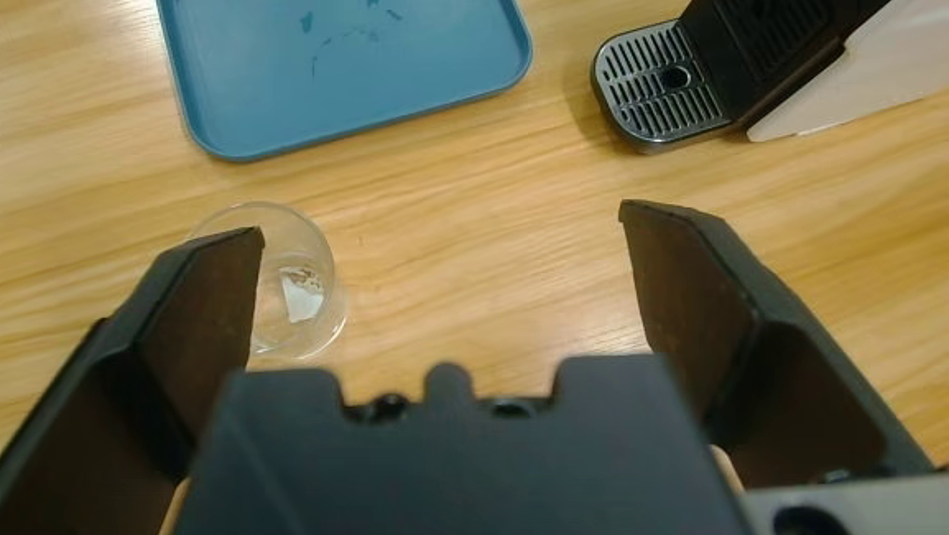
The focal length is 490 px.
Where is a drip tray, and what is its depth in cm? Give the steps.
Location: (655, 89)
Endpoints: (624, 33), (682, 140)
Span in the image = √((682 - 624)² + (140 - 33)²) = 122 px
Actual span ≈ 8.4 cm
Depth = focal length · actual span / span in the image = 490 · 8.4 / 122 = 33.7 cm
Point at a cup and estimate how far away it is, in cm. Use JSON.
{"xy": [300, 303], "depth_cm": 29.6}
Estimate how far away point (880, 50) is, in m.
0.244
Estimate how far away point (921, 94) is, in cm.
34.7
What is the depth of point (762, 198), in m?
0.333
